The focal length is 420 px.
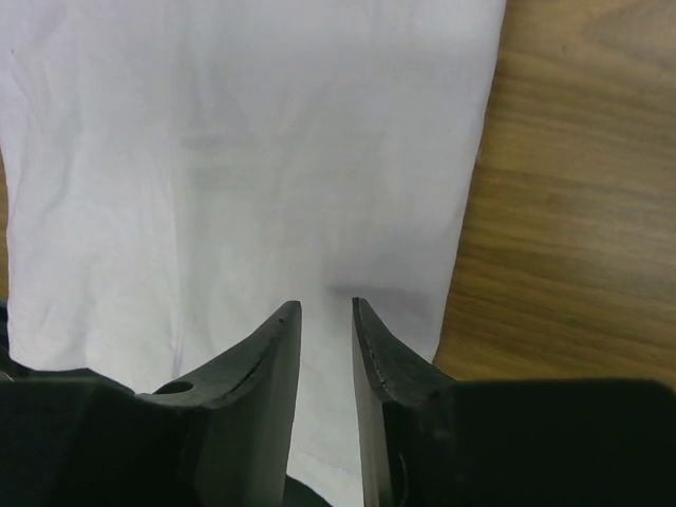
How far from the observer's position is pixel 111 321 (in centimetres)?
22.5

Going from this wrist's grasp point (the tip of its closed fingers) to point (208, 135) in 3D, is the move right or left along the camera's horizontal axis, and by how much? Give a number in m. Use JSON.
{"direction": "left", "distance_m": 0.048}

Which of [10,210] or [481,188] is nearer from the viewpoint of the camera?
[481,188]

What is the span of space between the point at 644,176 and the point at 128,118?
0.646 feet

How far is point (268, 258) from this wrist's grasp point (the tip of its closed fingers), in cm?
4.1

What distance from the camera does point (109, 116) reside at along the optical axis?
18.5cm

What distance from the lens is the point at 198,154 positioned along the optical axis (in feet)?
0.57

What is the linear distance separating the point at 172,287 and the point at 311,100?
0.375 ft

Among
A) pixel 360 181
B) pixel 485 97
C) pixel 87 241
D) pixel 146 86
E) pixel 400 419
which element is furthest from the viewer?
pixel 87 241

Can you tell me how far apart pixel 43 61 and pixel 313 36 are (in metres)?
0.14

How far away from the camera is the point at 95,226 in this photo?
0.21 m

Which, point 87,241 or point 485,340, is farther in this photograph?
point 87,241

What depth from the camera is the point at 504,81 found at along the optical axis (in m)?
0.13

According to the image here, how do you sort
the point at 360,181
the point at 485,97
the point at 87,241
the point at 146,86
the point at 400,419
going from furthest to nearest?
1. the point at 87,241
2. the point at 146,86
3. the point at 360,181
4. the point at 485,97
5. the point at 400,419

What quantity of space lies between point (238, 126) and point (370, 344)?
104 mm

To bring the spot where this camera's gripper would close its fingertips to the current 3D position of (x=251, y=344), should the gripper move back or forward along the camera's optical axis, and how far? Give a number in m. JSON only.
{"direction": "back", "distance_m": 0.047}

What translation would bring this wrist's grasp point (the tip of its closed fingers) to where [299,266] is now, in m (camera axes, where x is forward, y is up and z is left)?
(0.023, 0.015, 0.012)

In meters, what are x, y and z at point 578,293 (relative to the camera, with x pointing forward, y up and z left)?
(0.145, -0.013, -0.083)

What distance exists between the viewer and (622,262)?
0.14 m

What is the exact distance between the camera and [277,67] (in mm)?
146

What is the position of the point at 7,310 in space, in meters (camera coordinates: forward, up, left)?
(0.240, -0.031, 0.193)

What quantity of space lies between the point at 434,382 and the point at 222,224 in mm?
130

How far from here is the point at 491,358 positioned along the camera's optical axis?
16.5cm

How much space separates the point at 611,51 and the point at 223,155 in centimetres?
13.5

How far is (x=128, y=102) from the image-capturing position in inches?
7.00

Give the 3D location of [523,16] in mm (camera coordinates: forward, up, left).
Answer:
(122, 71, -54)

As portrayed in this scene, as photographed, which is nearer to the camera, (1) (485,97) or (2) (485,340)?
(1) (485,97)
